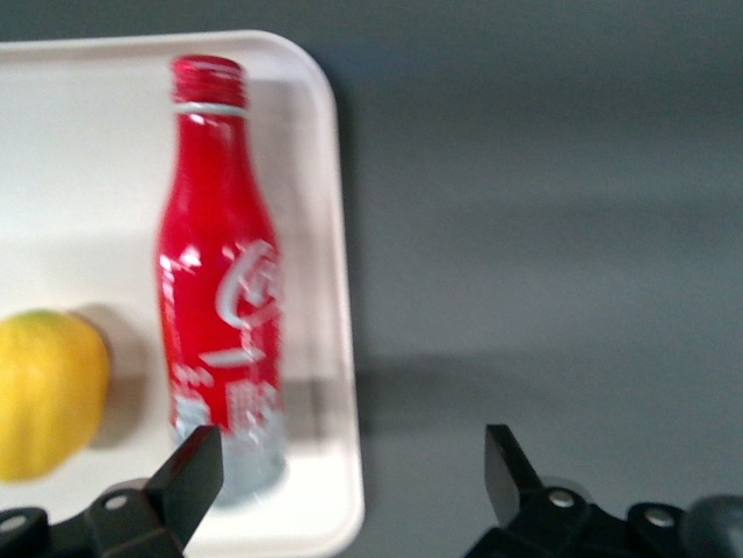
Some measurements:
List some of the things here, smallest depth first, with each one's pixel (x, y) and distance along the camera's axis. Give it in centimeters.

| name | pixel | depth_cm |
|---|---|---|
| red Coca-Cola bottle | [217, 264] | 17.1 |
| yellow fruit | [55, 369] | 19.2 |
| white tray | [87, 129] | 21.0 |

